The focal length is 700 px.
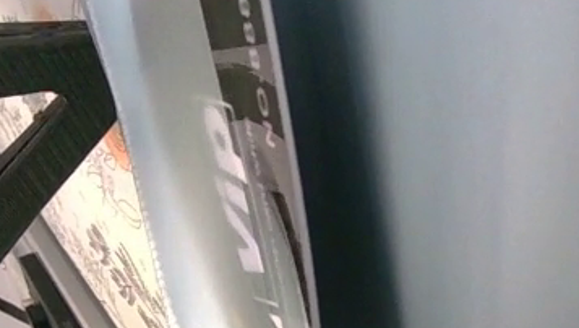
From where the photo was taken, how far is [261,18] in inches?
3.05

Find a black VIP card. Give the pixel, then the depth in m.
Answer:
[248,109], 0.084 m

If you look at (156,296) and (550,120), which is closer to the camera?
(550,120)

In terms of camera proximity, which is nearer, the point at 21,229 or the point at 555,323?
the point at 555,323

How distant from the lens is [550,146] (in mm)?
63

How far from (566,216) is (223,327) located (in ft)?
0.204

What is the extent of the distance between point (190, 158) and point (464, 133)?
4.4cm

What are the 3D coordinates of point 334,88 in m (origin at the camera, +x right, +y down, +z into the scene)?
(0.006, -0.009, 0.089)

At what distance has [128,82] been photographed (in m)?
0.114

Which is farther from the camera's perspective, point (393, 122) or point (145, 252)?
point (145, 252)

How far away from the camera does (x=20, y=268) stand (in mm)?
414

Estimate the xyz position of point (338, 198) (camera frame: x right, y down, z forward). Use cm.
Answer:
(0.7, 0.5, 9.8)

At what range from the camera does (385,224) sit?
0.089 meters

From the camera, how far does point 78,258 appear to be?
0.315 metres

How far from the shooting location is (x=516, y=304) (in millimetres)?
72

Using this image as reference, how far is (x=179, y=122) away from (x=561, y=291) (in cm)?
5.8

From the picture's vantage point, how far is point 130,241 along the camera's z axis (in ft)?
0.712

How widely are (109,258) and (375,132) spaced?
19.3 centimetres
